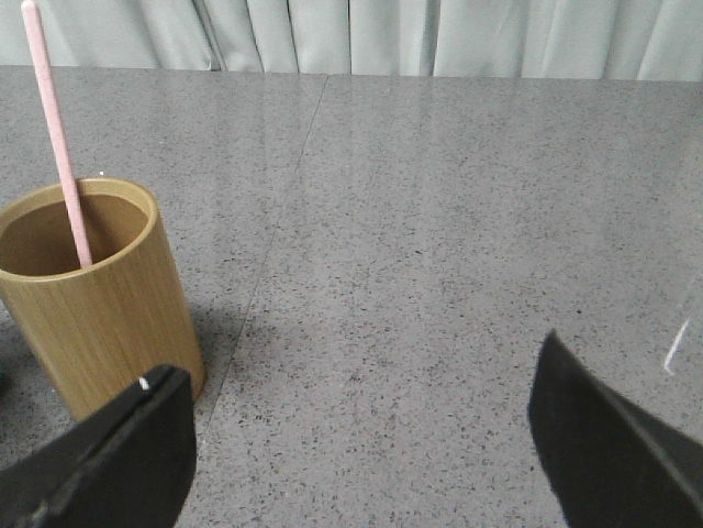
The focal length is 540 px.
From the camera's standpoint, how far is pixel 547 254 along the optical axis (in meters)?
0.435

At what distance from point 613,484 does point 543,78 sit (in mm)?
696

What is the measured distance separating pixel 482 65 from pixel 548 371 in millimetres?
664

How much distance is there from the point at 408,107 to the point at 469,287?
1.007ft

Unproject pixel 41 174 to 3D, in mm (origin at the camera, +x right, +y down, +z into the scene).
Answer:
(-304, -76, 541)

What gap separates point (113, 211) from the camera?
0.300 meters

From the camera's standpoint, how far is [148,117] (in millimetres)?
634

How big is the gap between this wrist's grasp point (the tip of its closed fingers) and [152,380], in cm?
4.3

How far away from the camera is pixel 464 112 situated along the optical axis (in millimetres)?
627

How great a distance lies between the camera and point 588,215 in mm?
474

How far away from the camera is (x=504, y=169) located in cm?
53.3

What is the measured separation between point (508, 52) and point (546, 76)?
59 mm

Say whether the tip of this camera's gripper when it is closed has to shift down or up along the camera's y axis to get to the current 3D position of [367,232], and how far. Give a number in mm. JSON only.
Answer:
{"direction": "up", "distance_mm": 48}

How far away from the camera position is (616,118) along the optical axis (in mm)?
609

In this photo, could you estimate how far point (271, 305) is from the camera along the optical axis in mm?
398

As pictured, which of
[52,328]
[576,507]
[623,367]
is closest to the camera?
[576,507]

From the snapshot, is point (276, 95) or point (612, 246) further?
point (276, 95)

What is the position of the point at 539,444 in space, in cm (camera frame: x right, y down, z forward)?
(3.9, 3.9, 11.0)

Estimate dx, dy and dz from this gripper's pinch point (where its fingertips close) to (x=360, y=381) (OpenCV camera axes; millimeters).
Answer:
(5, 51, 228)

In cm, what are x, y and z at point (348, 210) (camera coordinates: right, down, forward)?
(0.1, -3.7, 48.6)

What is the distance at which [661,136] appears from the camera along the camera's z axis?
1.893ft

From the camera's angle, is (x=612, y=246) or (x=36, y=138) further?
(x=36, y=138)

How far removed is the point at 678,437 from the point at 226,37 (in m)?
0.723

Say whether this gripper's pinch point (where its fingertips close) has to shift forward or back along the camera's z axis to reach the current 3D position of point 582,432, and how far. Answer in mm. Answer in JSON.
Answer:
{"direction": "back", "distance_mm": 25}

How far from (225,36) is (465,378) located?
1.828 ft

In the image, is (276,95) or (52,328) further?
(276,95)

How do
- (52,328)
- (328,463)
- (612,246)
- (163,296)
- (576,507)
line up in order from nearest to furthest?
(576,507) < (52,328) < (163,296) < (328,463) < (612,246)
